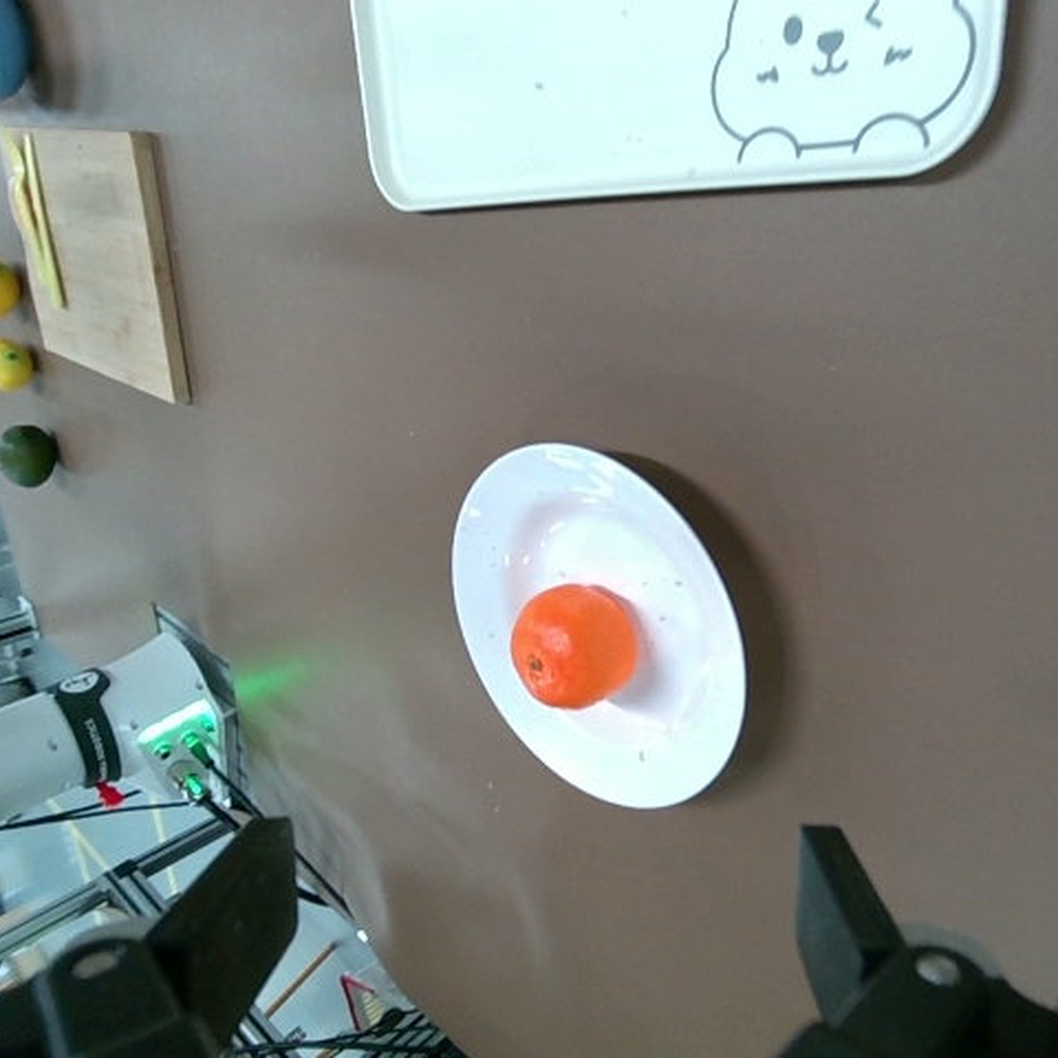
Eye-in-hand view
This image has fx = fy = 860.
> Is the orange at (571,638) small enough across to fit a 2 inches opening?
No.
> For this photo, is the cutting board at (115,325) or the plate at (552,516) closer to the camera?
The plate.
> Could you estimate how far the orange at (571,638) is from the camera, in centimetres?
47.7 centimetres.
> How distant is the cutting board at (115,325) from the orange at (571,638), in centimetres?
67.2 centimetres.
